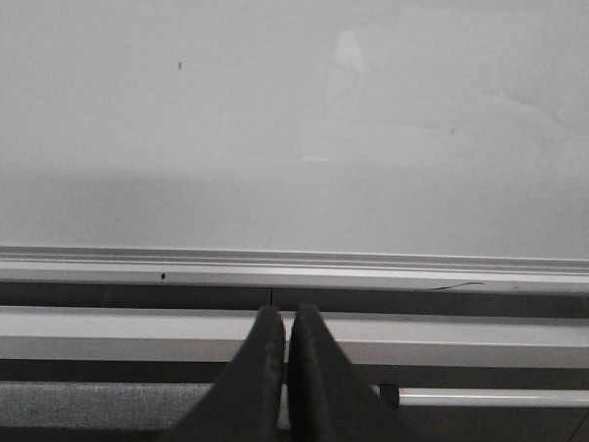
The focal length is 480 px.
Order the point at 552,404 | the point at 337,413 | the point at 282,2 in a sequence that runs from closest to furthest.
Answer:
1. the point at 337,413
2. the point at 282,2
3. the point at 552,404

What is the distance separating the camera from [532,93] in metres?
0.194

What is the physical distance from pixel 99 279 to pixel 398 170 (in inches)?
6.30

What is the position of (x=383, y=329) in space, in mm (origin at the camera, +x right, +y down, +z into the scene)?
(51, 62, 281)

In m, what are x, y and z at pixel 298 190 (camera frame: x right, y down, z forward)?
(0.002, -0.014, 0.225)

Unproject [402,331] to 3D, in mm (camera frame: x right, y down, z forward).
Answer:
(61, 63, 281)

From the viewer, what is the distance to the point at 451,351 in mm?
291

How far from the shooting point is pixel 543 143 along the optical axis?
0.207 metres

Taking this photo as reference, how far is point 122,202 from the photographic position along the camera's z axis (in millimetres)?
234

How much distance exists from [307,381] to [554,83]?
168 millimetres

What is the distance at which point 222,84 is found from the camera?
199 millimetres

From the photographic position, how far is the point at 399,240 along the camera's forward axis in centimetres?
24.2

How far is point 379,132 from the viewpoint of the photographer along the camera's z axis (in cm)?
20.6

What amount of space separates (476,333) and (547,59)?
16.2cm

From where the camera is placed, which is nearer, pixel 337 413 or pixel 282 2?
pixel 337 413

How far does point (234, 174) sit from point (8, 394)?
185mm

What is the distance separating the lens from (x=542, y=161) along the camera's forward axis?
0.696 ft

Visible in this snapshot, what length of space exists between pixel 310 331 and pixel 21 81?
173mm

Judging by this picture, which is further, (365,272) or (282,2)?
(365,272)

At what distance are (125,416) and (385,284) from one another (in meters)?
0.174

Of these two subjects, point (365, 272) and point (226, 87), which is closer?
point (226, 87)

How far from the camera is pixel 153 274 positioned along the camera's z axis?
9.83 inches

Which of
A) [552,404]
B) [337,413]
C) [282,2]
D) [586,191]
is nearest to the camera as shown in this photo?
[337,413]
